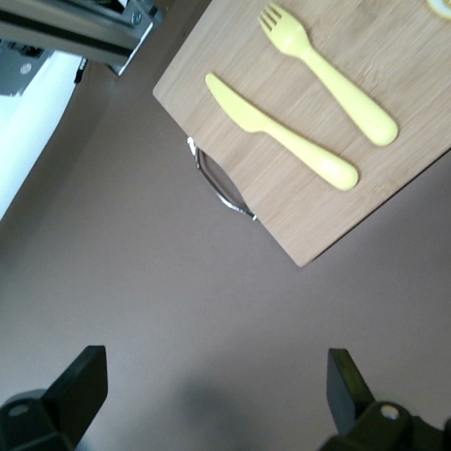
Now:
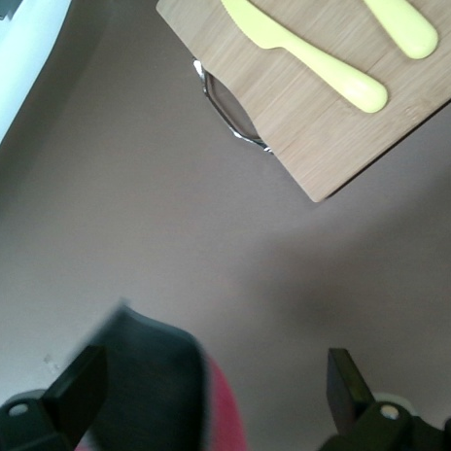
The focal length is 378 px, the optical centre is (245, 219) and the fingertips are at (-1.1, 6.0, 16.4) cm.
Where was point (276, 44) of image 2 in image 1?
[259, 128]
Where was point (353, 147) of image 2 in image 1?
[331, 218]
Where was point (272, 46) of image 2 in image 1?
[255, 130]
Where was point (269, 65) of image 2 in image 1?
[254, 145]
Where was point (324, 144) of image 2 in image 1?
[305, 215]
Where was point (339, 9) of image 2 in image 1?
[313, 100]
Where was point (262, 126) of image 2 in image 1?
[250, 198]
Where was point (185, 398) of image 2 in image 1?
out of view
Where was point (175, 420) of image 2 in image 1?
out of view
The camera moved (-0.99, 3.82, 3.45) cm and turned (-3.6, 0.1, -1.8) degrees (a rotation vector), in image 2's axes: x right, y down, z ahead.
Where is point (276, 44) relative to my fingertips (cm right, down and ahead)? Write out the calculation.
In image 1: (259, 128)
Lens distortion: small
With the camera's turn undone = (259, 128) rotated by (3.6, -0.1, 1.8) degrees = (262, 103)
Parallax in y = 103 - 44 = 59 px
Pixels from centre = 103 - 219 = -116 px
Depth = (focal length * move down - pixels from centre * move ahead) / parallax = (378 * 3.82 - (-116) * 3.45) / 59 = (1443.96 - (-400.2)) / 59 = 1844.16 / 59 = 31.3 cm
Right of the camera ≈ 2.6 cm
Down from the camera ≈ -14.6 cm
Offset = (right, down, depth) - fingertips = (2.6, -14.6, 31.3) - (-1.1, 6.0, 16.4) = (3.7, -20.6, 14.9) cm
Between the fingers? no
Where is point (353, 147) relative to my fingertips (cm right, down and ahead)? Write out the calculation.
In image 1: (331, 218)
Lens distortion: small
With the camera's turn undone = (331, 218) rotated by (3.6, -0.1, 1.8) degrees = (331, 197)
Parallax in y = 197 - 147 = 50 px
Pixels from centre = 197 - 219 = -22 px
Depth = (focal length * move down - pixels from centre * move ahead) / parallax = (378 * 3.82 - (-22) * 3.45) / 50 = (1443.96 - (-75.9)) / 50 = 1519.86 / 50 = 30.4 cm
Right of the camera = (x - centre x) * depth / focal length = (353 - 245) * 30.4 / 378 = 8.7 cm
Down from the camera = (y - centre y) * depth / focal length = (147 - 219) * 30.4 / 378 = -5.8 cm
Offset = (right, down, depth) - fingertips = (8.7, -5.8, 30.4) - (-1.1, 6.0, 16.4) = (9.8, -11.8, 14.0) cm
Between the fingers? no
